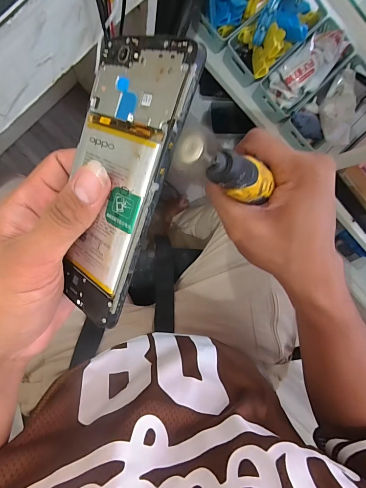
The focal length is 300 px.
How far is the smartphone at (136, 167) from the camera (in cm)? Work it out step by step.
Edges: (171, 36), (84, 314)
Actual size parallel to the image plane ~ 16.2 cm
Size in pixels = sqrt((171 - 84)**2 + (314 - 36)**2) = 291 px
Depth = focal length * actual size / size in pixels = 300 * 16.2 / 291 = 16.7 cm
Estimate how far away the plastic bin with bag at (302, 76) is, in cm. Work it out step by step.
Edges: (261, 110), (343, 32)
Actual size parallel to the image plane ~ 25.2 cm
Size in pixels = sqrt((343 - 261)**2 + (110 - 32)**2) = 113 px
Depth = focal length * actual size / size in pixels = 300 * 25.2 / 113 = 66.9 cm
